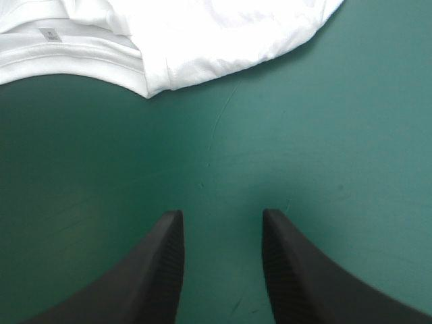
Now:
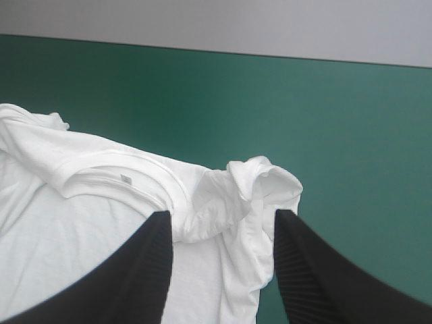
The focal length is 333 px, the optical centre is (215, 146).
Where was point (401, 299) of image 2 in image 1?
on the gripper
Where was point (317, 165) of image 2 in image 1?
out of view
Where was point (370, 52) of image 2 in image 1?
out of view
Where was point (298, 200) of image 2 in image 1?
out of view
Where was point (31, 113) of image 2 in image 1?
out of view
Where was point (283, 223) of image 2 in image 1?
on the gripper
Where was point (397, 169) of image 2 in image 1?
out of view
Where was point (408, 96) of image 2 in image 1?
out of view
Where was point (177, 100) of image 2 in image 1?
out of view
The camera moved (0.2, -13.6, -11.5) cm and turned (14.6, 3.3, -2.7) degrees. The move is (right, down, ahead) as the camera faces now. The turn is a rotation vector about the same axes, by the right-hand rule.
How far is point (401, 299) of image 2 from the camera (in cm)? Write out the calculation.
Same point in image 1: it moves with the camera, so can't triangulate
Depth by eye ≈ 6.6 cm
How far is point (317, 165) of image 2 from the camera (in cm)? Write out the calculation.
Same point in image 1: out of view, so can't triangulate
Depth by eye ≈ 42.3 cm
